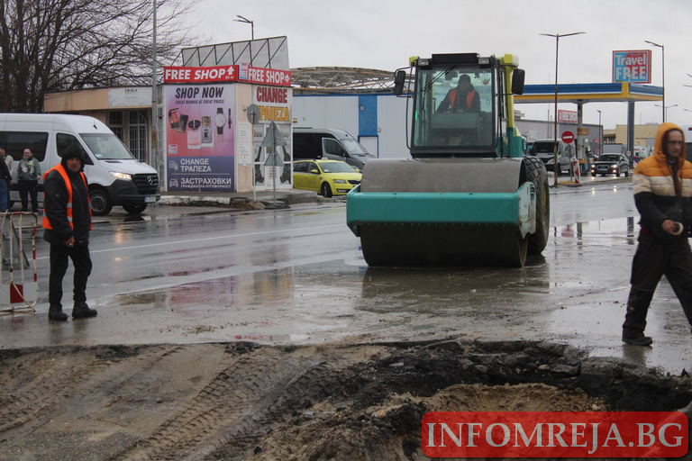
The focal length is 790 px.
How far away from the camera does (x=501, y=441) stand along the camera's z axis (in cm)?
446

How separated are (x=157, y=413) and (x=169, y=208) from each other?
65.5 feet

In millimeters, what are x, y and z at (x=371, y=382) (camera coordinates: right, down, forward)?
(173, 1023, 5293)

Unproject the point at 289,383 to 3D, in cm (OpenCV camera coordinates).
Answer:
(-39, 106, 545)

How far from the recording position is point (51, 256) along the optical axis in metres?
7.85

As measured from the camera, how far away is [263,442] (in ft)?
14.9

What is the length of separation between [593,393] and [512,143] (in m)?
7.82

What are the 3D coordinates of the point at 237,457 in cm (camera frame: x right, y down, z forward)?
(-61, 128, 443)

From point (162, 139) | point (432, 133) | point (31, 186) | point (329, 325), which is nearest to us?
point (329, 325)

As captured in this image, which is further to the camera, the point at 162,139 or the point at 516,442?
the point at 162,139

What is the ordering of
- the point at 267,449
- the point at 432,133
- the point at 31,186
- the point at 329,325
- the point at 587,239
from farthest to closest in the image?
the point at 31,186, the point at 587,239, the point at 432,133, the point at 329,325, the point at 267,449

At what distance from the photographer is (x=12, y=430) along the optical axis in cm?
498

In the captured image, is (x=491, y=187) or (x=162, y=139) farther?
(x=162, y=139)

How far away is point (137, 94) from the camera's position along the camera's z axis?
30.8 m

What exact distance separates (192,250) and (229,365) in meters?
7.76

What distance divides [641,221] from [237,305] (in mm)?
4216

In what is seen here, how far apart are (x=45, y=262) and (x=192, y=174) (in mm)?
16888

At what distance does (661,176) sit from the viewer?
19.2 feet

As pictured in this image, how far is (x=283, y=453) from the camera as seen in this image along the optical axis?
4.33 metres

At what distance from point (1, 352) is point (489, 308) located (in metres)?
4.51

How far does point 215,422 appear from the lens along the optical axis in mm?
4965

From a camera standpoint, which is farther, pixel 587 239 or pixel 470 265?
pixel 587 239

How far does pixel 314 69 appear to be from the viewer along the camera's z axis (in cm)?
5306
